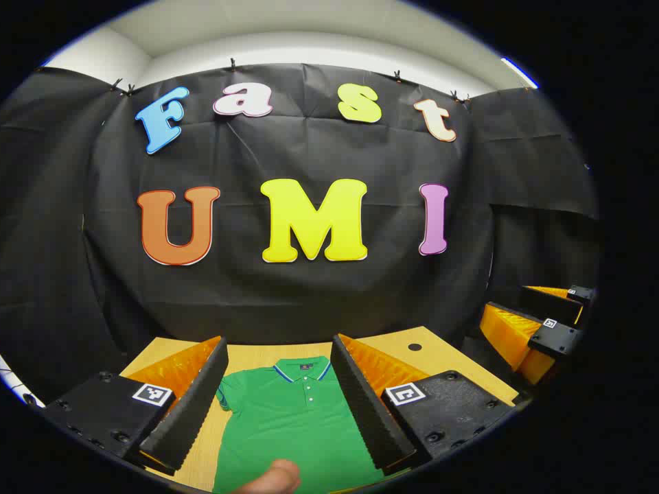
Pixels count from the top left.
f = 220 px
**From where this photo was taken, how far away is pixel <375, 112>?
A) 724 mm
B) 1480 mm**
A

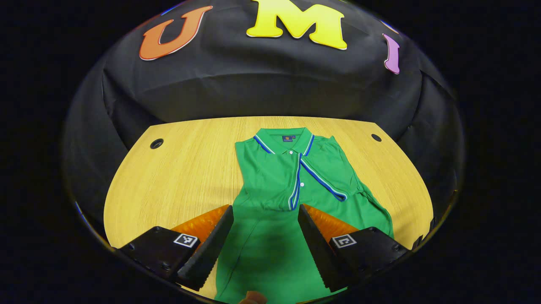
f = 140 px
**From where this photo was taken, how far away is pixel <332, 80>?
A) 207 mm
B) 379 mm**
B

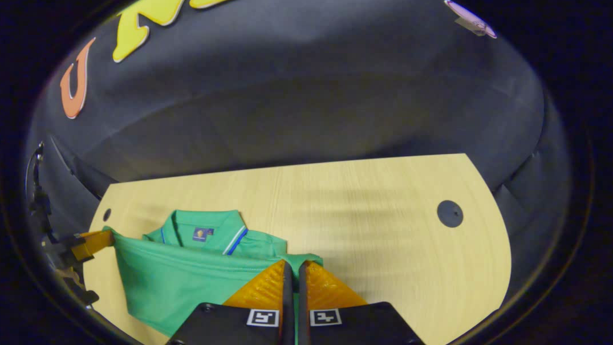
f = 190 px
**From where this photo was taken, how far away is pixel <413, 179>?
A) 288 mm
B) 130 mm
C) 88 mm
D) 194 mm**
A

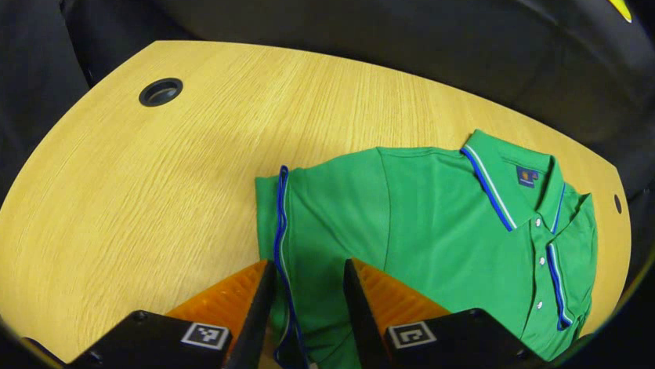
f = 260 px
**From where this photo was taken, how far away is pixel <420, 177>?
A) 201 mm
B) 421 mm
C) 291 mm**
A

